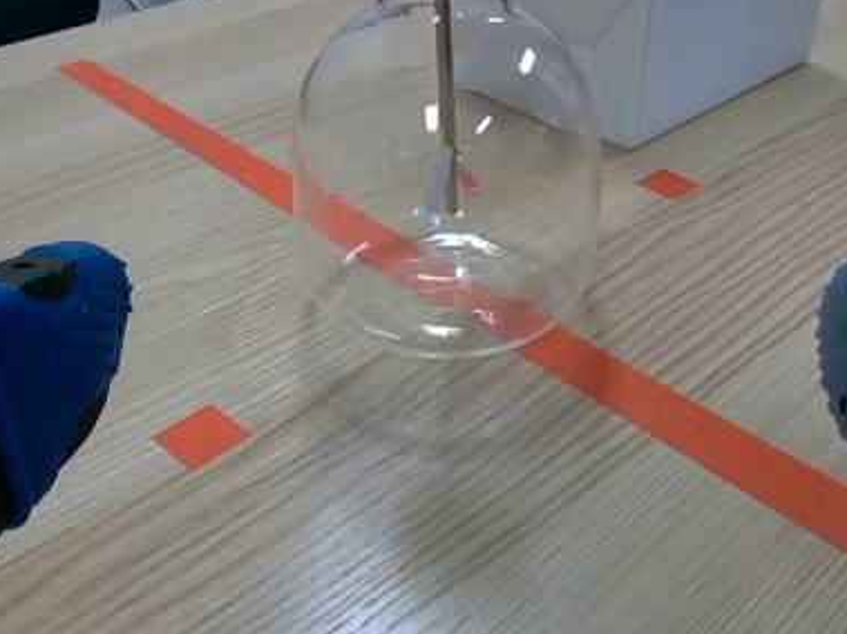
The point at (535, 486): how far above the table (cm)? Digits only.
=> 0.0
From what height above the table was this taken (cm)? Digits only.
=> 16.7
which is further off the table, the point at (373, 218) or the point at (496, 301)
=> point at (373, 218)
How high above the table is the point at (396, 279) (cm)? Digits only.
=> 3.6
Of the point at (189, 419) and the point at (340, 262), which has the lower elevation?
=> point at (189, 419)
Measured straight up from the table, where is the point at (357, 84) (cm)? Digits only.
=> 8.3
